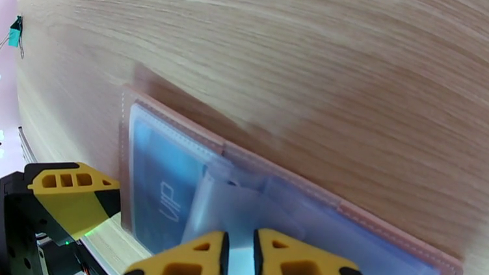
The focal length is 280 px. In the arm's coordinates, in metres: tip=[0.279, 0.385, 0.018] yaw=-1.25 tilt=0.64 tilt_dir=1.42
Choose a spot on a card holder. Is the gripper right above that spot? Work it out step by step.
Card holder: pixel (190, 182)
Where the gripper would land: (248, 235)
Error right in the picture ≈ -0.025 m
Error up in the picture ≈ 0.017 m
Picture right, in the arm's axes = (cos(yaw), sin(yaw)) = (cos(-1.25), sin(-1.25)) = (0.315, -0.949)
Picture up, in the arm's axes = (-sin(yaw), cos(yaw)) = (0.949, 0.315)
Move = error right * picture right + error up * picture up = -0.025 * (0.315, -0.949) + 0.017 * (0.949, 0.315) = (0.008, 0.029) m
Goal = tip + move = (0.279, 0.385) + (0.008, 0.029) = (0.287, 0.414) m
Distance to move = sqrt(0.008^2 + 0.029^2) = 0.030 m
Lined up (within 0.02 m)? 0.030 >= 0.02, so no
